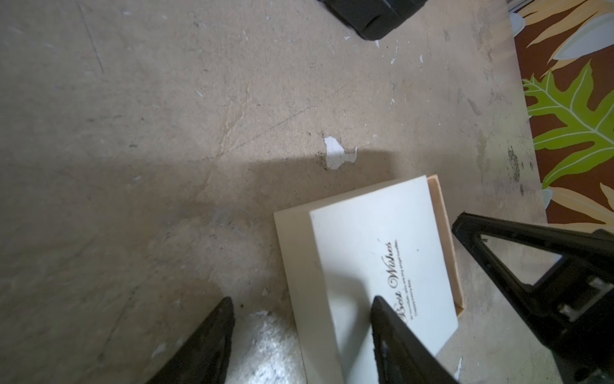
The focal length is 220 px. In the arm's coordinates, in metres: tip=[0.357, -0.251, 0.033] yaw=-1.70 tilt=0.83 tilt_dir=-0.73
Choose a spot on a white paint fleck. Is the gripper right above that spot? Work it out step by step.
White paint fleck: at (337, 156)
Spot straight below the gripper: (305, 310)
Offset right in the image ≈ 0.038 m
Offset up in the image ≈ 0.079 m
Image right, in the arm's axes = (cos(yaw), sin(yaw)) = (cos(-1.70), sin(-1.70)) = (-0.129, -0.992)
Image up, in the arm's axes = (-sin(yaw), cos(yaw)) = (0.992, -0.129)
Move = offset right * image right + offset up * image up = 0.038 * (-0.129, -0.992) + 0.079 * (0.992, -0.129) = (0.073, -0.048) m
New position = tip + move = (0.357, -0.251) + (0.073, -0.048) = (0.430, -0.299) m
Length of the move = sqrt(0.073^2 + (-0.048)^2) = 0.087 m
Lined up (within 0.02 m)? 0.087 >= 0.02, so no
